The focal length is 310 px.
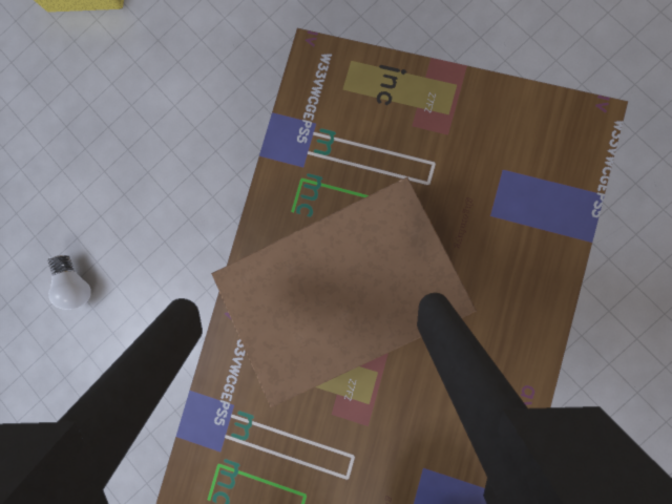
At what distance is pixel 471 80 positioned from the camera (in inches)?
9.35

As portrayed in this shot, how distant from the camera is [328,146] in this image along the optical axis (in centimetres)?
24.2

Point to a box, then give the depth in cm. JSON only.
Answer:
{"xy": [338, 291], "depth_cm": 18.5}

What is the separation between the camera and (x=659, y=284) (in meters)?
0.22

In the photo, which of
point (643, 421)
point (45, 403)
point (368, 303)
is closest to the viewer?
point (368, 303)

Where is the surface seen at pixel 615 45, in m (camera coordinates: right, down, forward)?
(0.210, -0.155, 0.232)

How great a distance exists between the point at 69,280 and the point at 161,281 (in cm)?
6.2

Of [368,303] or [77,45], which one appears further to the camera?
[77,45]

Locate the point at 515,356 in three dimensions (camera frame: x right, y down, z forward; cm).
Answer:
(12.9, 7.6, 22.4)

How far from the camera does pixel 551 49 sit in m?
0.23

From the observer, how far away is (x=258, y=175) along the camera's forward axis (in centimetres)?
24.5

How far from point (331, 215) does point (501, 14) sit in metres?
0.21

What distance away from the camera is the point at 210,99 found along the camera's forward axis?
25.2 centimetres

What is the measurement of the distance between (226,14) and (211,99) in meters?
0.07

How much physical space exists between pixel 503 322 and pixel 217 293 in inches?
8.50

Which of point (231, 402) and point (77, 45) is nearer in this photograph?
point (231, 402)

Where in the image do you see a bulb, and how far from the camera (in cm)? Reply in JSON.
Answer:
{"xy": [66, 285], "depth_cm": 22.9}

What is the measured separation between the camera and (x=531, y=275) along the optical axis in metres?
0.23

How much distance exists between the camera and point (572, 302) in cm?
22.3
